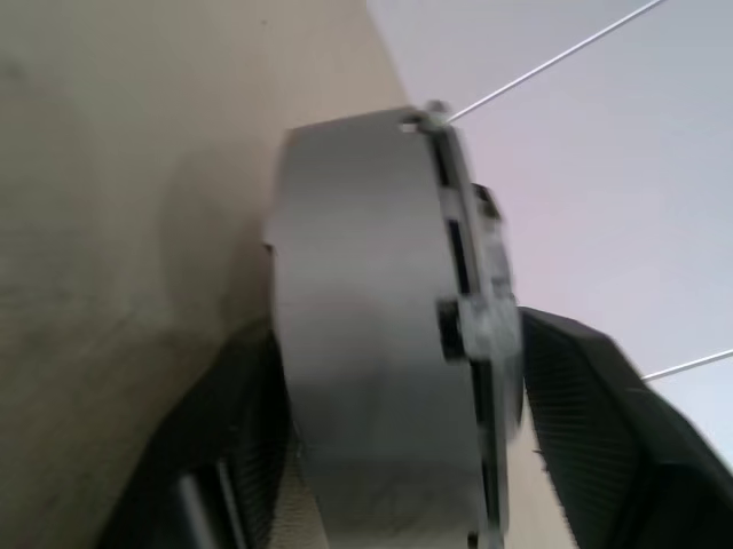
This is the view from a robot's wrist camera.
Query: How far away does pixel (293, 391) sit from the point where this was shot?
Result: Approx. 7cm.
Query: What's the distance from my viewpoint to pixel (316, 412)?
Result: Approx. 7cm.
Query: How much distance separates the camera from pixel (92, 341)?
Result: Approx. 7cm.
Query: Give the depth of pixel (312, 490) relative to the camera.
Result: Approx. 8cm.
